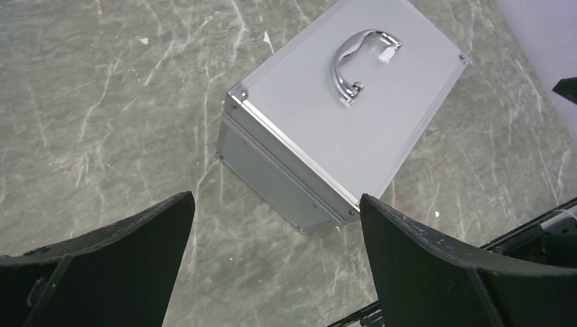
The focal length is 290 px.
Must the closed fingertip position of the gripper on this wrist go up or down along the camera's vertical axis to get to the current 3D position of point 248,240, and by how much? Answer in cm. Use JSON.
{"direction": "down", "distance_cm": 7.6}

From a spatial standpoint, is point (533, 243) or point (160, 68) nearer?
point (160, 68)

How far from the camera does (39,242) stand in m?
0.304

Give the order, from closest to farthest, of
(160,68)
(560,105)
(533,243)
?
(160,68), (533,243), (560,105)

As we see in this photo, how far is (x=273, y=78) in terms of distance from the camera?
256 millimetres

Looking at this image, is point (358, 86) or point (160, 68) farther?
point (160, 68)

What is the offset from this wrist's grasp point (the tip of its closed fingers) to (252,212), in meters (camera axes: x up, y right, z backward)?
(-0.043, -0.039, -0.229)

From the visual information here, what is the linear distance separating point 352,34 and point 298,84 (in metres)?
0.090

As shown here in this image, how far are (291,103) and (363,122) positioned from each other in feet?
0.229

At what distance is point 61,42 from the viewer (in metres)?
0.369

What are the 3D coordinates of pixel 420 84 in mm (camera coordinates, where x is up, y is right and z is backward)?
(85, 140, -307)

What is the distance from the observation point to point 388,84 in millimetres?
293

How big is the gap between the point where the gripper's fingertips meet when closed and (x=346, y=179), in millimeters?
114

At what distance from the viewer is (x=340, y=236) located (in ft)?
1.324

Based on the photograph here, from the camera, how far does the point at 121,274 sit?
86 mm

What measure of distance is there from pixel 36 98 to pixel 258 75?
286 millimetres

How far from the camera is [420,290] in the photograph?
0.271ft

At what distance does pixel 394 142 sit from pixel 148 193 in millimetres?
281

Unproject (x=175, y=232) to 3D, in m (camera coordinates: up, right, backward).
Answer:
(-0.029, -0.048, -0.126)

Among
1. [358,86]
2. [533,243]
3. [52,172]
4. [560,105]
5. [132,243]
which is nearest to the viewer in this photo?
[132,243]

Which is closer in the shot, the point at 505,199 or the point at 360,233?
the point at 360,233

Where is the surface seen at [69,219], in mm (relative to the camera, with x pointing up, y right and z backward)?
(-59, -239, -318)

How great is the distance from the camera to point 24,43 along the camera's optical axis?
0.356 metres

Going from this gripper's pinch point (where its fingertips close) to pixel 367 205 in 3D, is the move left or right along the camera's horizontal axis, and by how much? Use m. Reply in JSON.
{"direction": "right", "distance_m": 0.043}

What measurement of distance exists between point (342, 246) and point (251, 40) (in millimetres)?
336

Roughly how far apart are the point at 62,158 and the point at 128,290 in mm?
323

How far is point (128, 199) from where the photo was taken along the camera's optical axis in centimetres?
34.0
